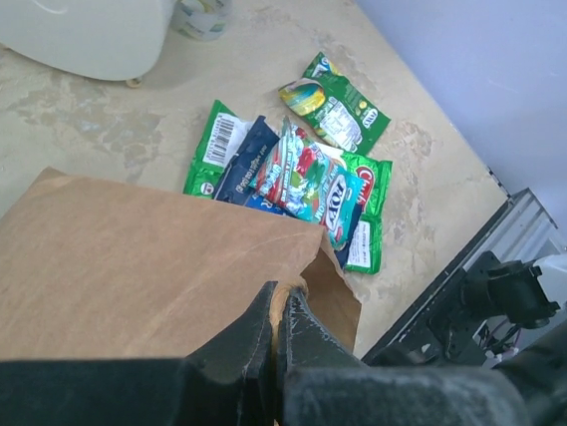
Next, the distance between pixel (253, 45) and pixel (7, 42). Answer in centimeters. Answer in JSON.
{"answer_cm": 33.4}
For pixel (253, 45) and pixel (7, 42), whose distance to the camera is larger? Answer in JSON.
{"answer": "pixel (253, 45)"}
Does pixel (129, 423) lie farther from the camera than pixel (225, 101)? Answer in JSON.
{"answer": false}
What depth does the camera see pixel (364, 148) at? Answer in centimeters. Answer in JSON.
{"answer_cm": 64.0}
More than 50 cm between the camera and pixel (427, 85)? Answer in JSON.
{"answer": true}
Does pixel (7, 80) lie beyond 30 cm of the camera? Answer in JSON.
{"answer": true}
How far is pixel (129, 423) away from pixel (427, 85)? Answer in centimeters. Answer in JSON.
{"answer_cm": 87.6}
